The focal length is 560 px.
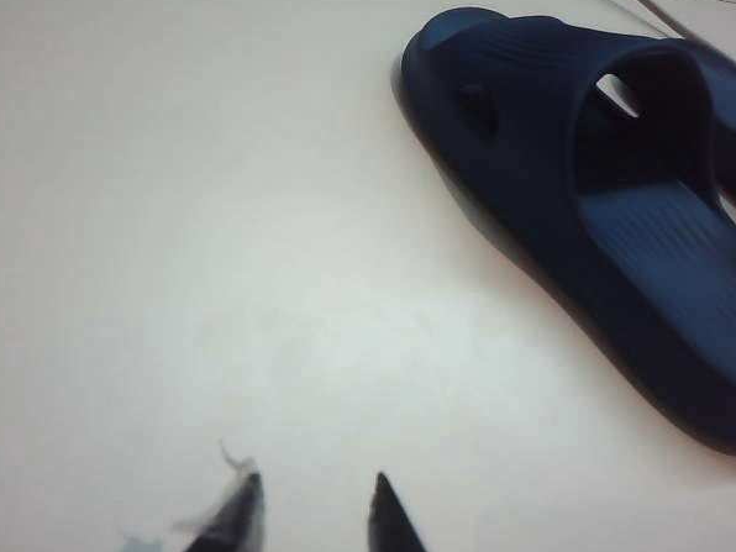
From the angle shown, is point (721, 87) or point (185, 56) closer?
point (185, 56)

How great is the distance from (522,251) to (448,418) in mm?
99

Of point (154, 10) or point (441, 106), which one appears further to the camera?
point (154, 10)

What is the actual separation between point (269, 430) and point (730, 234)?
0.22 metres

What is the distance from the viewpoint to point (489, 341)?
0.727 ft

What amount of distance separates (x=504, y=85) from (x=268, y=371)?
0.516 feet

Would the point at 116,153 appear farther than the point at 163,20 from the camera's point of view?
No

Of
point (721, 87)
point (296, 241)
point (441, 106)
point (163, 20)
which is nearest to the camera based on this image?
point (296, 241)

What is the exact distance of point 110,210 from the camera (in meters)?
0.22

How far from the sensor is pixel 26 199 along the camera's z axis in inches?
8.53

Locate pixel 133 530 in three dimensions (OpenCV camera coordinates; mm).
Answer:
(-63, 69, 153)

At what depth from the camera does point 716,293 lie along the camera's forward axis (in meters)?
0.23

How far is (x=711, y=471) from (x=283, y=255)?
18.0 cm

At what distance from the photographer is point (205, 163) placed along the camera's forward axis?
251 mm

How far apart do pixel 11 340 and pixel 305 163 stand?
141 millimetres

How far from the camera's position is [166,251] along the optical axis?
0.21m

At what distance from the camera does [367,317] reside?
0.709 ft

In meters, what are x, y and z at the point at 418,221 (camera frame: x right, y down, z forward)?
(0.023, -0.025, 0.257)

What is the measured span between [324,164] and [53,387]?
0.490 feet

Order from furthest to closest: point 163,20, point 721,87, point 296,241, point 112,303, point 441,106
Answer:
point 721,87 > point 163,20 > point 441,106 > point 296,241 > point 112,303

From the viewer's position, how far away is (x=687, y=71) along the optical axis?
0.25 metres

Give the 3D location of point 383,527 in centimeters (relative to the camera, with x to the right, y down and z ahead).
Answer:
(0.2, 3.7, 8.2)

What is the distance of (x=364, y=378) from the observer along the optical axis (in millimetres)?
199
